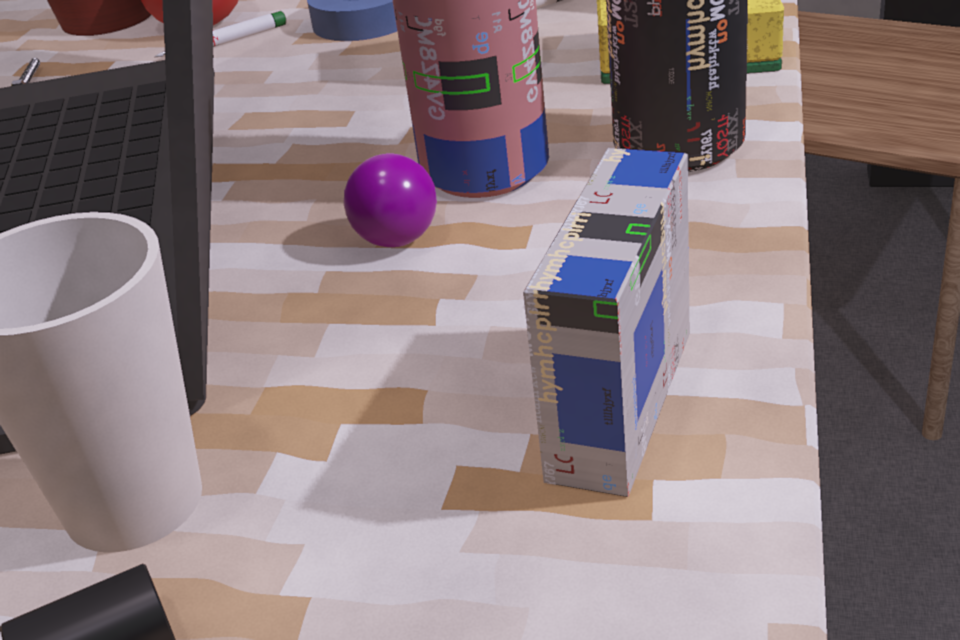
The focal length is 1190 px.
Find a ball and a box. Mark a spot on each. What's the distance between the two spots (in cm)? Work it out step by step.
Ball: at (390, 200), depth ≈ 48.8 cm
Box: at (610, 319), depth ≈ 33.4 cm
Offset across the image ≈ 8.8 cm
Depth offset = 48.8 − 33.4 = 15.4 cm
Distance = √(offset across the image² + depth offset²) = √(8.8² + 15.4²) = 17.7 cm
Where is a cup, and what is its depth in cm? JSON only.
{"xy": [96, 379], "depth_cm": 33.5}
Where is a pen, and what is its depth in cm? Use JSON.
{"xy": [245, 29], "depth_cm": 74.1}
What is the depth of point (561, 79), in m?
0.641
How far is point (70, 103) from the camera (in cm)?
65.6
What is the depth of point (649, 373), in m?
0.380
